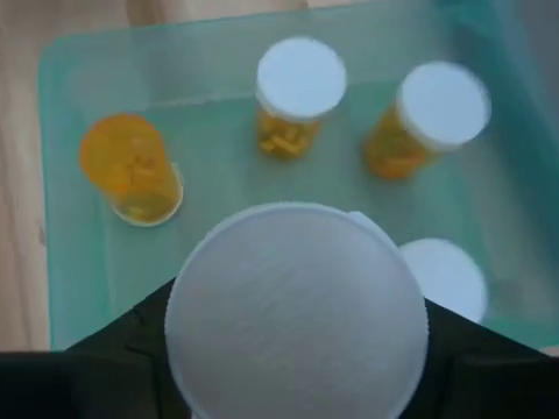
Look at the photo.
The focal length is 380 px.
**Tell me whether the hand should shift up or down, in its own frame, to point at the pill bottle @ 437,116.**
up

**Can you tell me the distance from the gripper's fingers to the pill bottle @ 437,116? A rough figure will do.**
15 cm

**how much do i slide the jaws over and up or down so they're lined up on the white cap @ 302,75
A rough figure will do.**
right by 2 cm and up by 5 cm

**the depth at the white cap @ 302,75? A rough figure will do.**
20 cm

